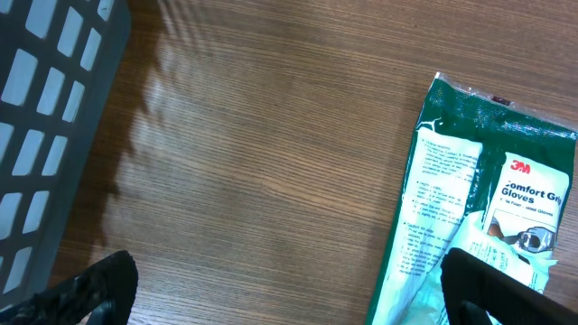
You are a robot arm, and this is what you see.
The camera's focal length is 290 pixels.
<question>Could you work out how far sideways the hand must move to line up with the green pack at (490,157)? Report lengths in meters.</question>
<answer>Right by 0.162 meters</answer>
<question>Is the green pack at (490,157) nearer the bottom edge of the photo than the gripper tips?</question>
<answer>No</answer>
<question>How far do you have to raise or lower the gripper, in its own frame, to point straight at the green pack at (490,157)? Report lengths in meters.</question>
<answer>Down by 0.025 meters</answer>
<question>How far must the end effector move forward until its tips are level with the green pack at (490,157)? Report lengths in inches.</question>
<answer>5.5 inches</answer>
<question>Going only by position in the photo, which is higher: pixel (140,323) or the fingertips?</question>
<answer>The fingertips</answer>
